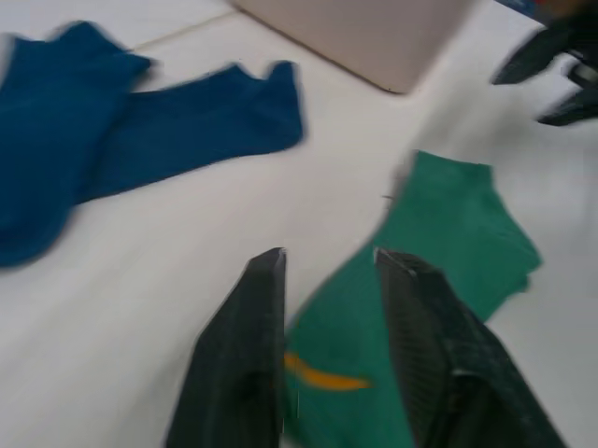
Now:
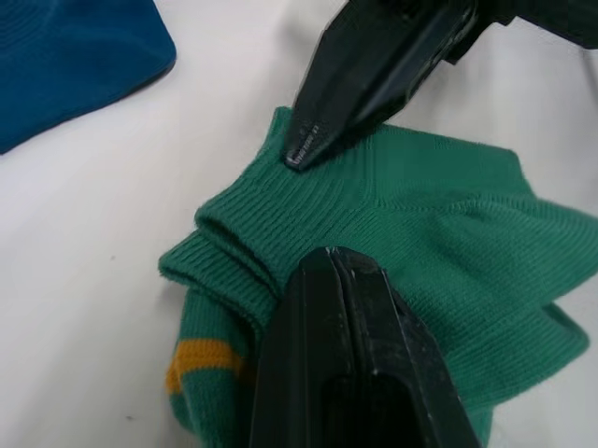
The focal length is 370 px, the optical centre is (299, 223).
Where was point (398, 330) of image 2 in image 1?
on the gripper
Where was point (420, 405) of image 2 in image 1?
on the gripper
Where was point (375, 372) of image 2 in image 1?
on the gripper
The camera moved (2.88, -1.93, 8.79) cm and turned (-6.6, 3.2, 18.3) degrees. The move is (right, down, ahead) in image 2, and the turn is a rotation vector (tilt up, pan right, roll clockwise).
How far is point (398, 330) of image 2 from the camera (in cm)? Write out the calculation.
Match in image 1: it moves with the camera, so can't triangulate
Depth by eye: about 6.3 cm
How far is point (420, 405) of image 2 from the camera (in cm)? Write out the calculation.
Match in image 1: it moves with the camera, so can't triangulate
Depth by eye: about 5.2 cm
